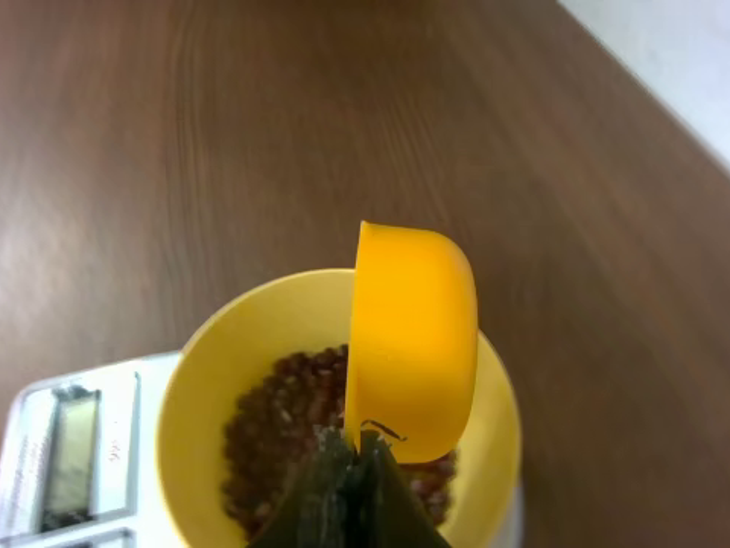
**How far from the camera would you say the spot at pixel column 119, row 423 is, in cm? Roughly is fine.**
Its depth is about 22 centimetres.

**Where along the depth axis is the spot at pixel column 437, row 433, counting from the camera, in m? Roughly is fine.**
0.11 metres, roughly.

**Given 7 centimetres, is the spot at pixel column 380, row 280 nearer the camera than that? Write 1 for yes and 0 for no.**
0

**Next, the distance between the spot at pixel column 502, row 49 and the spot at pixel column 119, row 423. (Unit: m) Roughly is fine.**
0.47 metres or so.

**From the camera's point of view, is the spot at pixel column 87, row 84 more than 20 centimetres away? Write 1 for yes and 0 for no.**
1

